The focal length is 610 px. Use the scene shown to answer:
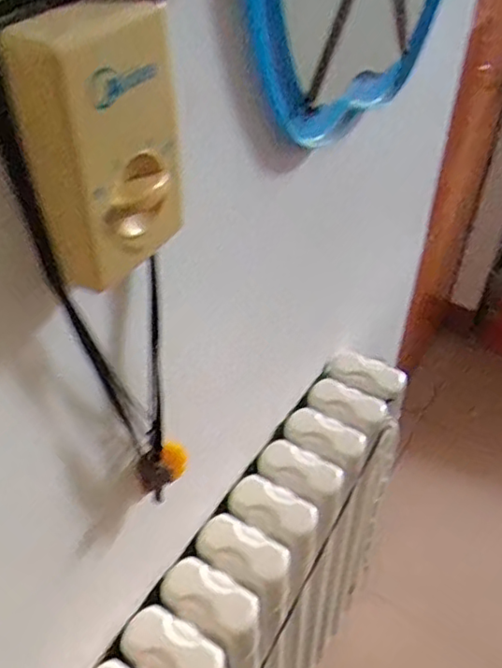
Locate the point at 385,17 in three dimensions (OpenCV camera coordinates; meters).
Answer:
(0.115, -0.270, 0.539)

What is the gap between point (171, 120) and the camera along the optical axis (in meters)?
0.298

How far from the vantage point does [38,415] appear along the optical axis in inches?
14.12

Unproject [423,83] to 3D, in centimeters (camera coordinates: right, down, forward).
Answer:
(26.5, -38.3, 96.4)

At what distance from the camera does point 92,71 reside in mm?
245

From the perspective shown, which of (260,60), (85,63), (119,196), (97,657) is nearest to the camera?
(85,63)

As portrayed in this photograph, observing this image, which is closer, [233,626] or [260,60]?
[260,60]

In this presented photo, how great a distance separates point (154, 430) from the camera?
17.82 inches

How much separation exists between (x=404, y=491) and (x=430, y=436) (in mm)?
326

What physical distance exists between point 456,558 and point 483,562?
72 mm

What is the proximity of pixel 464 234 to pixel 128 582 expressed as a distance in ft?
5.017

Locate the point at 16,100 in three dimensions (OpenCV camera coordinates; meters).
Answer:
(-0.093, -0.092, 0.249)

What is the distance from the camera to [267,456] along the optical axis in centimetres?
68.6

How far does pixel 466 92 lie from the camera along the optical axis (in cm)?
182.0

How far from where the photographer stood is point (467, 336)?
1.944m

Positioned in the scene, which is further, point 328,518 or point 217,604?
point 328,518

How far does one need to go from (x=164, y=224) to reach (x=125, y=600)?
404 mm

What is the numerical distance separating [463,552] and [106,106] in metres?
1.694

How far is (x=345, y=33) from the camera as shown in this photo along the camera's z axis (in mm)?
484

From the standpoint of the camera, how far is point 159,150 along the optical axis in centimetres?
29.8

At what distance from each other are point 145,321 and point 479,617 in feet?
5.284

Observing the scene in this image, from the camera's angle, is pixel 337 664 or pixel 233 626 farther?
pixel 337 664

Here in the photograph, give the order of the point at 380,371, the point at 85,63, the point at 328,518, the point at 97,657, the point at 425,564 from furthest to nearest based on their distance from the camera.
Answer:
the point at 425,564, the point at 380,371, the point at 328,518, the point at 97,657, the point at 85,63
